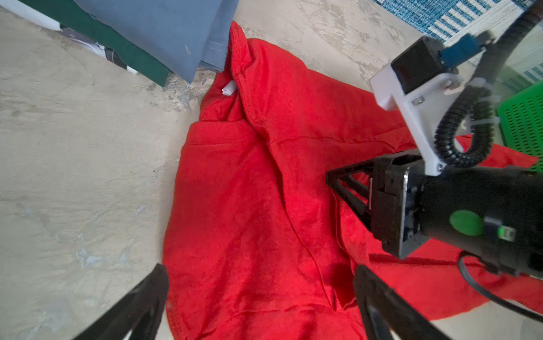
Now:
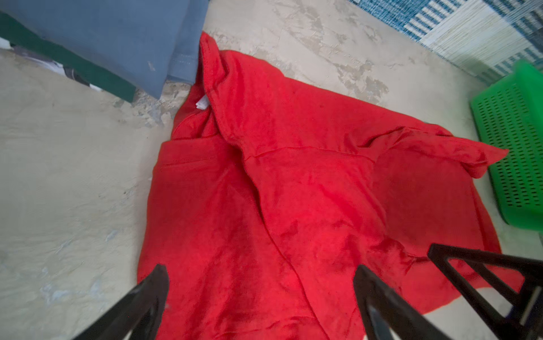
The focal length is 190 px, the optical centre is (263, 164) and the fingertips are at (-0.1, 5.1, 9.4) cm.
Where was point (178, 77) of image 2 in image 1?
[209, 63]
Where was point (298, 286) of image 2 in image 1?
[316, 274]
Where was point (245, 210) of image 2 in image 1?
[266, 194]
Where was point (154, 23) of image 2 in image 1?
[193, 8]
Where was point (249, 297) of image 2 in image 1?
[267, 278]
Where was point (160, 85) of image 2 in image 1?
[194, 69]
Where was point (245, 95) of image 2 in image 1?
[270, 83]
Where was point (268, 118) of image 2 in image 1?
[290, 107]
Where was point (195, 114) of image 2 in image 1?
[221, 99]
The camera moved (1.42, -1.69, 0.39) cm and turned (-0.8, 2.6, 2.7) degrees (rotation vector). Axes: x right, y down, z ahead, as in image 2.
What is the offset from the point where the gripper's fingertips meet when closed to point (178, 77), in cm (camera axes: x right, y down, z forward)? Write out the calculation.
Same point in image 1: (209, 63)
Lens distortion: small
Corrected for the turn = (209, 63) rotated by (0.8, -2.6, -2.7) degrees = (194, 61)
Disparity in x = 194 − 178 = 16 px
Pixels from centre = 194 − 263 = -69 px
Depth = (focal length × move right − pixels from centre × move ahead) ÷ disparity = (190 × 1.42 − (-69) × 0.39) ÷ 16 = (269.8 − (-26.91)) ÷ 16 = 296.71 ÷ 16 = 18.5 cm
Right of the camera ≈ -8.3 cm
Down from the camera ≈ -8.0 cm
From the fingertips = (right, down, depth) − fingertips = (-8.3, -8.0, 18.5) − (-0.1, 5.1, 9.4) = (-8.2, -13.1, 9.1) cm
Between the fingers? no
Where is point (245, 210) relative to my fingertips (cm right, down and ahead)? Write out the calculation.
Same point in image 1: (266, 194)
Lens distortion: small, but non-square pixels can throw off triangulation
Estimated depth ≈ 20.1 cm
Right of the camera ≈ -1.8 cm
Down from the camera ≈ 4.5 cm
From the fingertips = (right, down, depth) − fingertips = (-1.8, 4.5, 20.1) − (-0.1, 5.1, 9.4) = (-1.7, -0.6, 10.7) cm
Between the fingers? no
